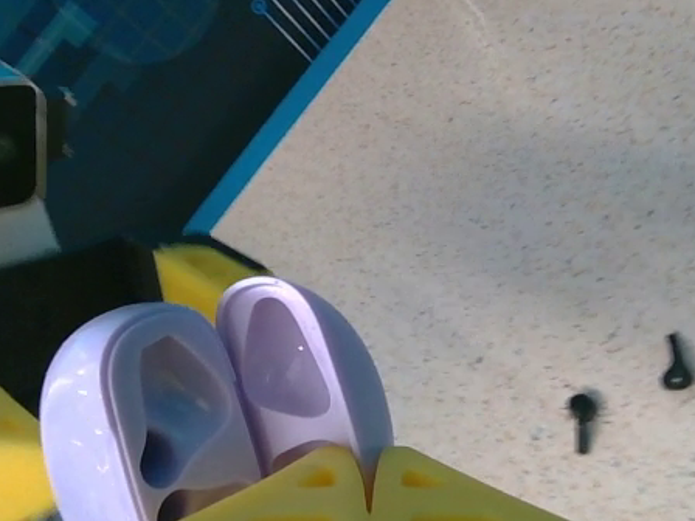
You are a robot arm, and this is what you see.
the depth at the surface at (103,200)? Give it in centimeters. About 70.3 cm.
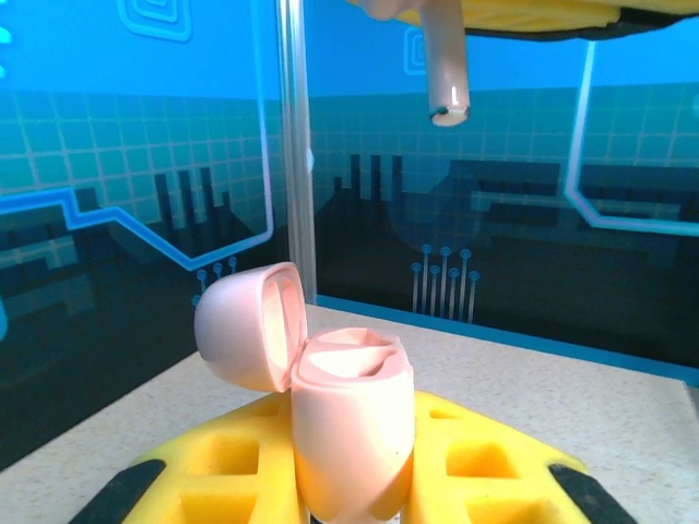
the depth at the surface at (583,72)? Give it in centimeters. About 60.6 cm.
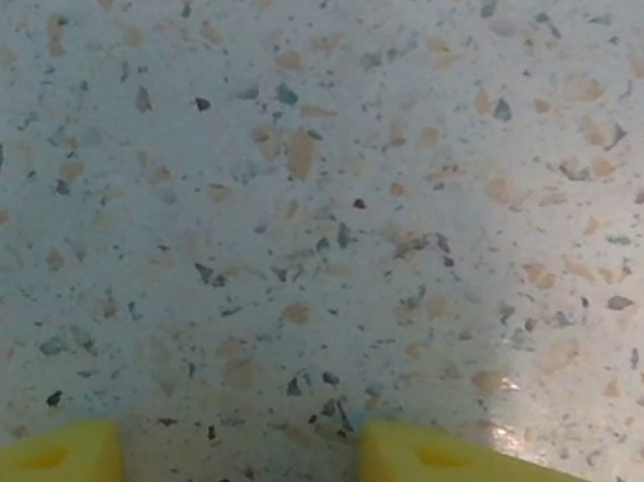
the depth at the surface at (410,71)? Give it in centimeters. About 8.7 cm.
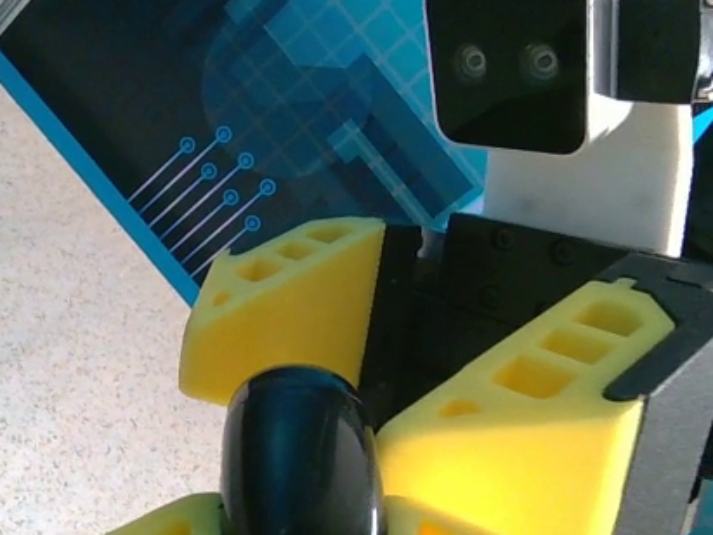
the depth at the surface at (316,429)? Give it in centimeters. About 7.9 cm.
